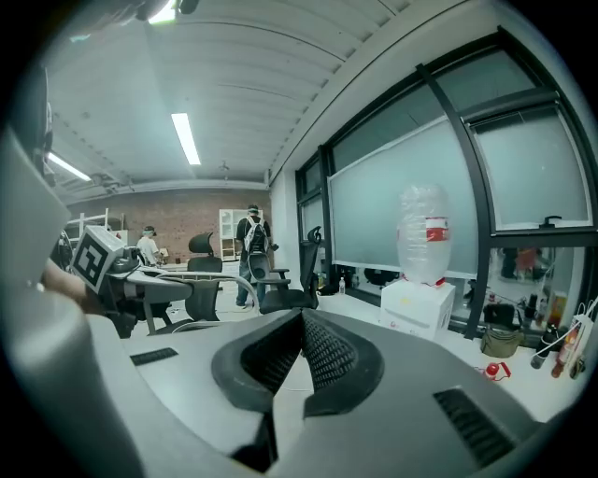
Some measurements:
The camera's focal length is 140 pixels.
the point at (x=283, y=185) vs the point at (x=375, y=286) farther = The point at (x=283, y=185).
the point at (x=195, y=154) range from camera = 1.67m.
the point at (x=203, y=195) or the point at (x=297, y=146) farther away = The point at (x=203, y=195).
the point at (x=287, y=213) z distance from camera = 2.75m.
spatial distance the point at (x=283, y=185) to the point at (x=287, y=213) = 0.62m.
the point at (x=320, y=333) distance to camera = 0.08m.
